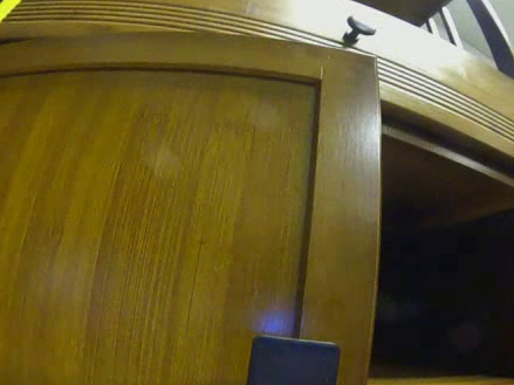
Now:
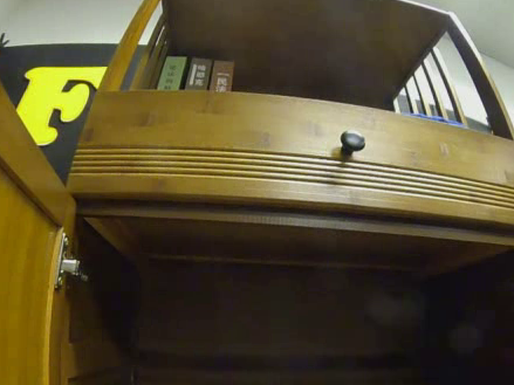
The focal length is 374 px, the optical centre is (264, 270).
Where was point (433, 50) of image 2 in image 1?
[444, 11]
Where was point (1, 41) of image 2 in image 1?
out of view
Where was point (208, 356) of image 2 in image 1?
hidden
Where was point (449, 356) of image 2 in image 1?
[421, 331]
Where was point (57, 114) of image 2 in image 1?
hidden
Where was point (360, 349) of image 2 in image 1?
hidden
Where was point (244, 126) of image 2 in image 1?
out of view
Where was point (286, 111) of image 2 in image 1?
out of view
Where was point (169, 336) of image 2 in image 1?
hidden
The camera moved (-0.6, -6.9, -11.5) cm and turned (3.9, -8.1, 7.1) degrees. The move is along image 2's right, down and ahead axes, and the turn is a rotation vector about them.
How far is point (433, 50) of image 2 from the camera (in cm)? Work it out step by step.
Same point in image 1: (444, 11)
Lens distortion: too large to triangulate
Depth by eye ≈ 63.1 cm
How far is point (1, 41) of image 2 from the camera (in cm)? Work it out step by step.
Same point in image 1: out of view, so can't triangulate
Depth by eye ≈ 79.5 cm
